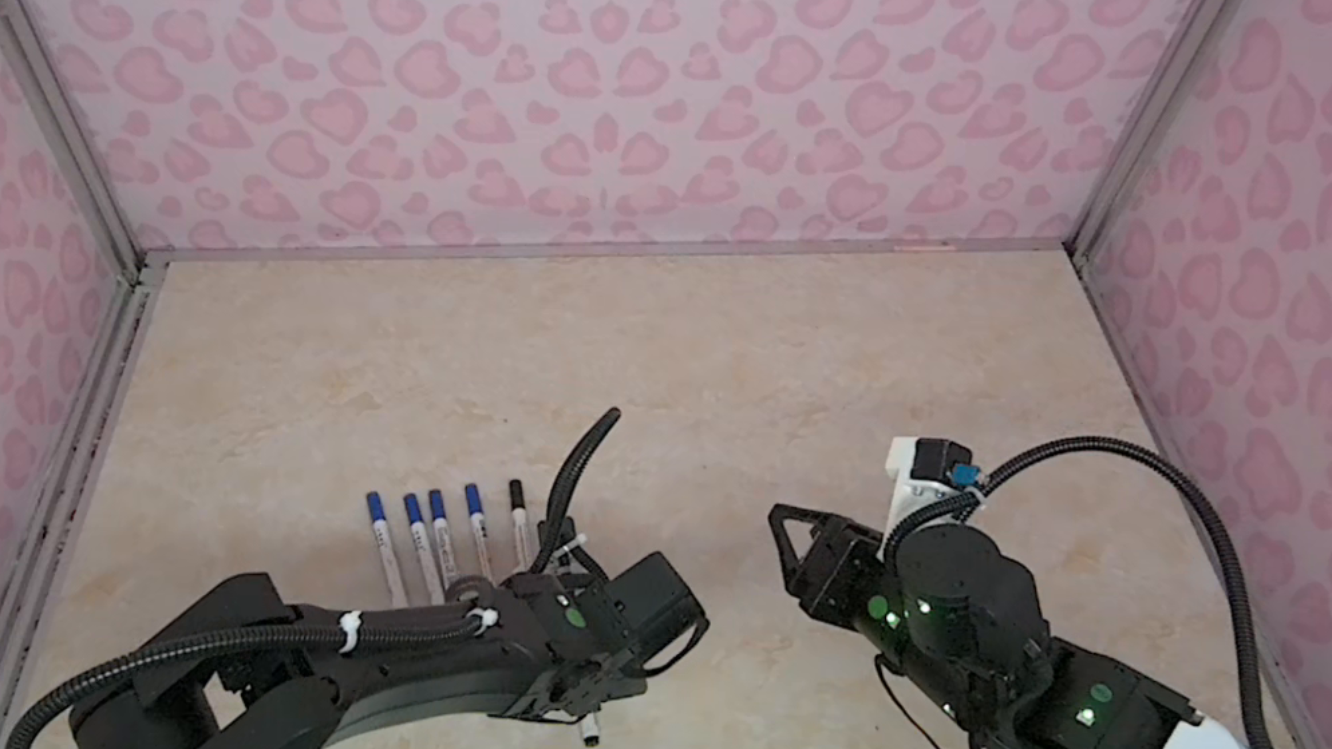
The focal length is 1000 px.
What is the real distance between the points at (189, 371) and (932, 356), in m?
0.840
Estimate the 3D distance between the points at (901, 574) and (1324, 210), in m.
0.641
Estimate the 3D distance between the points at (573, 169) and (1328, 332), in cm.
75.1
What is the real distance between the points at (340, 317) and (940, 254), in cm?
73.7
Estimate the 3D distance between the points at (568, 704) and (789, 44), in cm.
72.9
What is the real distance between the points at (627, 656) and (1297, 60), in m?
0.825
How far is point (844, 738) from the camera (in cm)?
86.0
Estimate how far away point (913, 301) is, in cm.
119.5
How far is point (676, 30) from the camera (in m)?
1.042
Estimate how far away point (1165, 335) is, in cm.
112.8
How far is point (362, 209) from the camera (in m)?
1.222
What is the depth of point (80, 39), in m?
1.037
